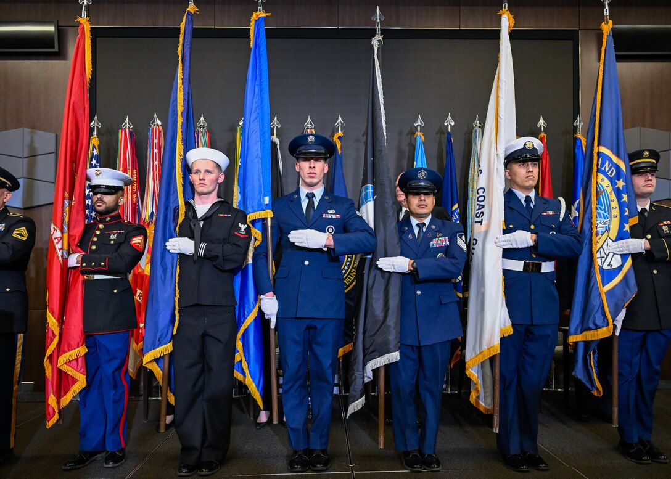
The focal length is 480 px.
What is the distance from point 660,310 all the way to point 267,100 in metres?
2.82

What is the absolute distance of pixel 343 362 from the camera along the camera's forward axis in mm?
4586

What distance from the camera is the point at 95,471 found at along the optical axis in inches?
110

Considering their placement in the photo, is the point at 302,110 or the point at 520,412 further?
the point at 302,110

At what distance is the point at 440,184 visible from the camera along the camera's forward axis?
297 centimetres

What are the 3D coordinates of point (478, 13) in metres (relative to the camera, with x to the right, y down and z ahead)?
(1.44, -2.27, 4.82)

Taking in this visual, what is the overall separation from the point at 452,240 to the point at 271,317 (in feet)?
3.79

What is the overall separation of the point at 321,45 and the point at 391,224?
270 cm

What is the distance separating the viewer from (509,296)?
9.56 ft

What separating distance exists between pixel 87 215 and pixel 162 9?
2257 millimetres

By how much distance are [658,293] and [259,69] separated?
2926 millimetres

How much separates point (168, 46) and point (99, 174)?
2.40 metres

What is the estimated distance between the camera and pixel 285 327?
2.77 meters

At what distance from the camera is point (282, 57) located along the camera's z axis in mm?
4816

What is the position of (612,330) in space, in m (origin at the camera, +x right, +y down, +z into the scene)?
(1.76, 0.58, 3.05)

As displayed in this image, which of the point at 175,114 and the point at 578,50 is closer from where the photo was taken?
the point at 175,114

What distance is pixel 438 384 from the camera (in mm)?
2781

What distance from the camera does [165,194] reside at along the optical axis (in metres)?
2.92

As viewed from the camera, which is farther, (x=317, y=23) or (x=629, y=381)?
(x=317, y=23)

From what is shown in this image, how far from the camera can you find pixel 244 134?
314cm

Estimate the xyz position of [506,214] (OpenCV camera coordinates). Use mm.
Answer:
(1081, -160, 3031)
